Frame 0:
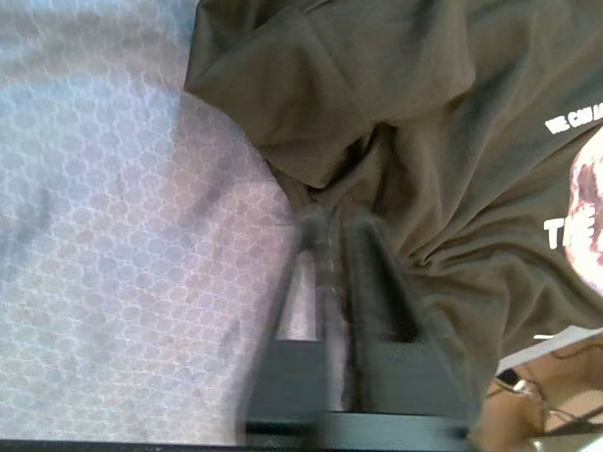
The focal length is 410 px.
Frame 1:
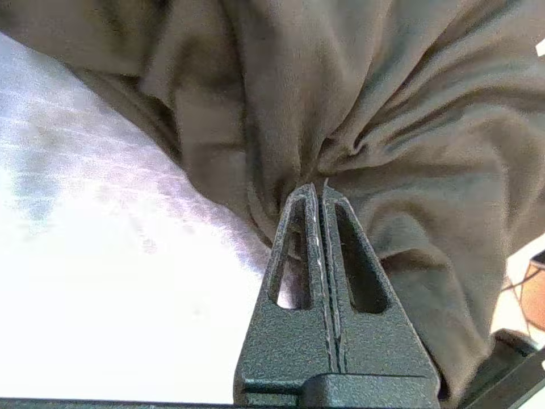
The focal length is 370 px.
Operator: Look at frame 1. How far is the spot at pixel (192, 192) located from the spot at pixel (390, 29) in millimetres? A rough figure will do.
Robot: 98mm.
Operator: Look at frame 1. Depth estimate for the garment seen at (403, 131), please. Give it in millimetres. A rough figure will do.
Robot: 148mm.
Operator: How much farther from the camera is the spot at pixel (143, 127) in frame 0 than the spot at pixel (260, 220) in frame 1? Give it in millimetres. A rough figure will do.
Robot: 27mm.
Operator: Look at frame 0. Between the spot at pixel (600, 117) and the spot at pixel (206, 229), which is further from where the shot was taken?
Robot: The spot at pixel (600, 117).
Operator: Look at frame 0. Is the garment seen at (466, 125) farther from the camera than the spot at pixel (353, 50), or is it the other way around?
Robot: The garment seen at (466, 125).
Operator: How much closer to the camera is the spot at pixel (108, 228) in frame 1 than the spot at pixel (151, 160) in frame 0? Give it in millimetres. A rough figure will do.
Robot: 34mm.
